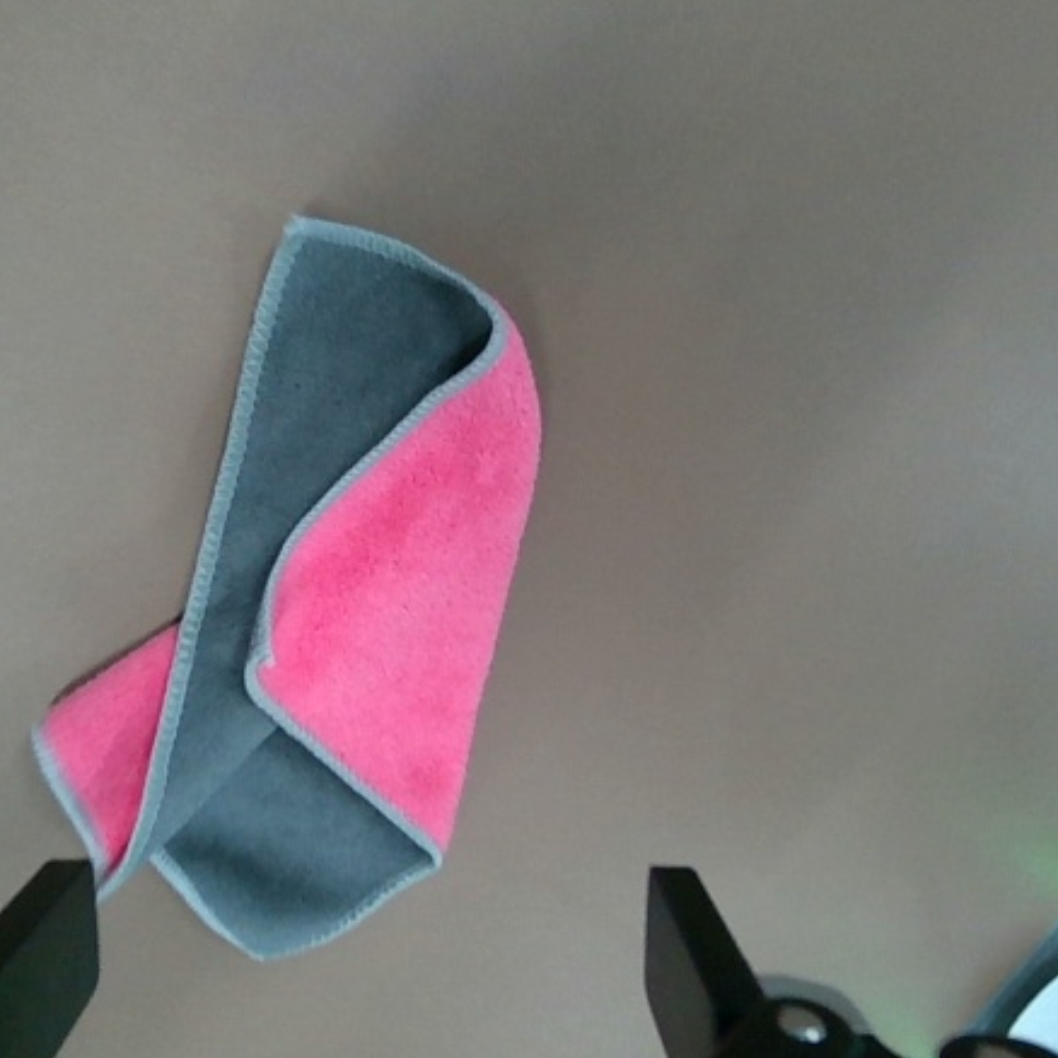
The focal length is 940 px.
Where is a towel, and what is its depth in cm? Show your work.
Pixel: (274, 750)
Endpoints: (186, 899), (487, 298)
Size in pixels = √((487 − 186)² + (899 − 298)²) = 672 px
Real size ≈ 24.2 cm
Depth = focal length × real size / size in pixels = 940 × 24.2 / 672 = 33.9 cm
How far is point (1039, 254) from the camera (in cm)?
38.3
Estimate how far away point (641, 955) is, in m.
0.429
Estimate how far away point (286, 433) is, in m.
0.310
